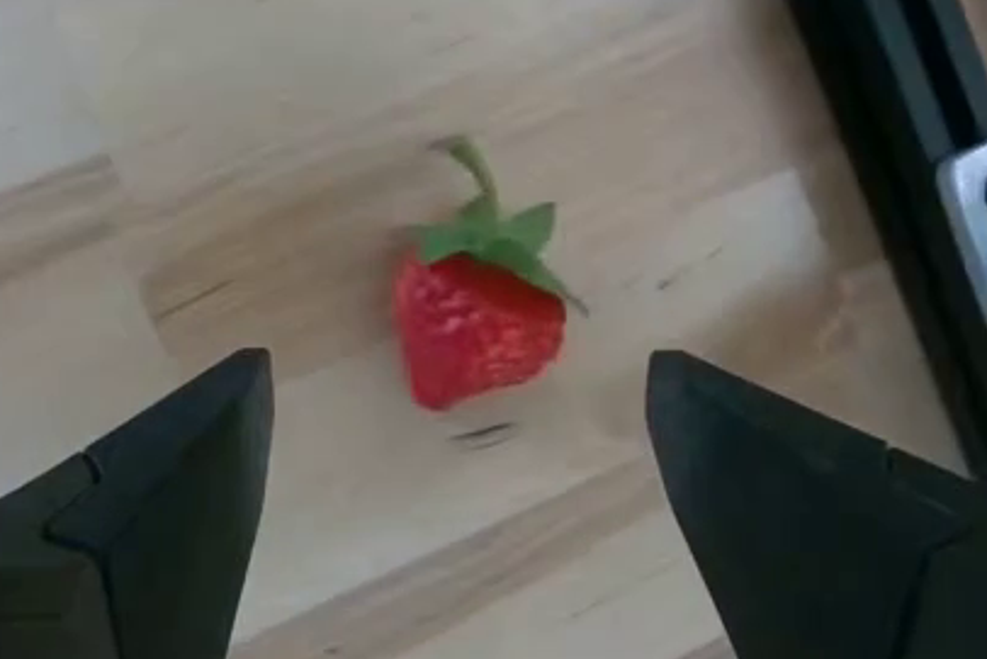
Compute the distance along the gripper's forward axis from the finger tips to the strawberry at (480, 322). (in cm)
Roughly 3.4 cm.
